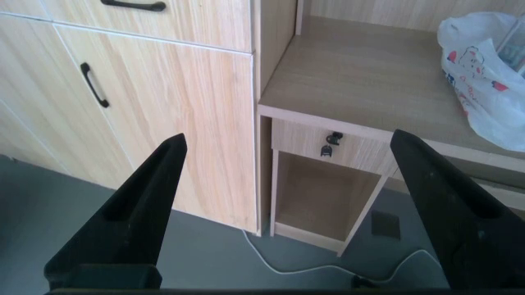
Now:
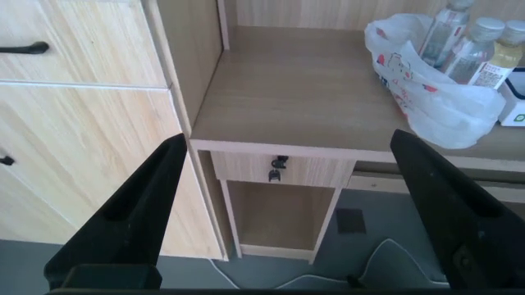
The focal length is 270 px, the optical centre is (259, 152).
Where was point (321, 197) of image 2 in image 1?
[362, 189]
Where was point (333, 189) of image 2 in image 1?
[379, 177]
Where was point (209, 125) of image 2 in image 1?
[276, 95]
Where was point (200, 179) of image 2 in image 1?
[256, 146]
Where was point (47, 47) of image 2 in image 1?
[165, 6]
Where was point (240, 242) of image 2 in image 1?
[276, 219]
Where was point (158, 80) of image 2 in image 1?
[245, 45]
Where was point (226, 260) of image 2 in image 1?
[259, 235]
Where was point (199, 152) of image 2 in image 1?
[262, 117]
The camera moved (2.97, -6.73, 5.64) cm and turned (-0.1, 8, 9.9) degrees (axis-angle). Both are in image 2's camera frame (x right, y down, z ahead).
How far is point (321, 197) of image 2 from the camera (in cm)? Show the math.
Match in image 1: (362, 189)
Lens distortion: small
With the camera's turn undone = (362, 189) rotated by (0.1, -8, -9.9) degrees = (325, 173)
Parallax in y = 173 - 197 = -24 px
Pixels from centre = 173 - 152 = 21 px
Depth = (focal length * move down - pixels from centre * move ahead) / parallax = (270 * (-6.73) - 21 * 5.64) / (-24) = (-1817.1 - 118.44) / (-24) = -1935.54 / (-24) = 80.6 cm
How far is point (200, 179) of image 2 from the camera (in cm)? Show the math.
Match in image 1: (256, 146)
Lens distortion: small
With the camera's turn undone = (256, 146) rotated by (0.1, -8, -9.9) degrees = (217, 149)
Parallax in y = 149 - 179 = -30 px
Pixels from centre = 149 - 152 = -3 px
Depth = (focal length * move down - pixels from centre * move ahead) / parallax = (270 * (-6.73) - (-3) * 5.64) / (-30) = (-1817.1 - (-16.92)) / (-30) = -1800.18 / (-30) = 60.0 cm
